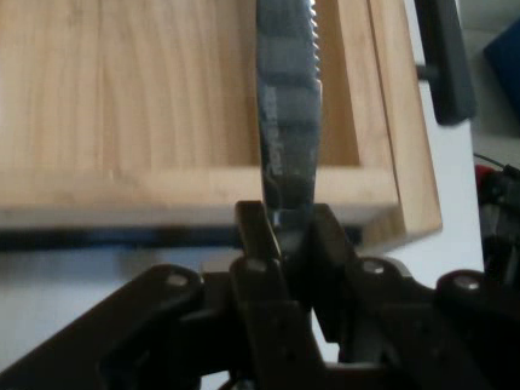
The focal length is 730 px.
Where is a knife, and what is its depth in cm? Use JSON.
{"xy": [287, 29], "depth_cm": 17.0}
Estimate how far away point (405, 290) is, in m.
0.132
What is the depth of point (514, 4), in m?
1.190
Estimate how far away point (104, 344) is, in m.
0.117
